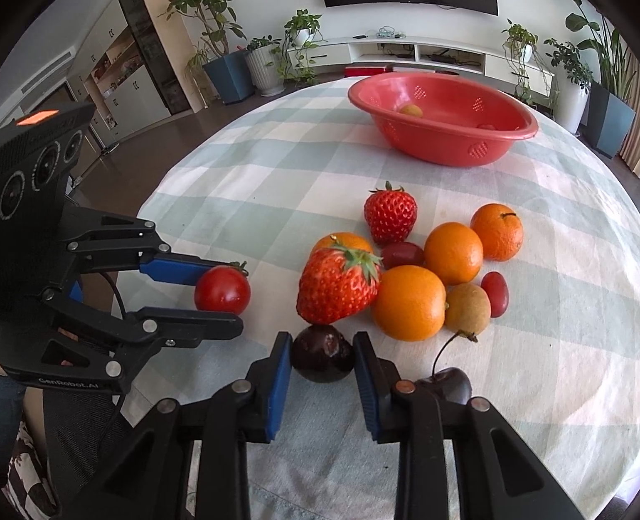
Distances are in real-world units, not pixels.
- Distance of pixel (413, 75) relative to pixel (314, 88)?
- About 23.1 cm.
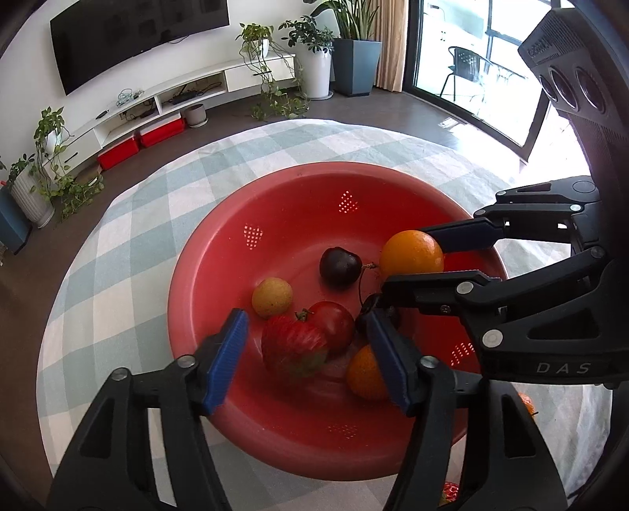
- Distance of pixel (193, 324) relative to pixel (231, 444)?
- About 8.3 cm.
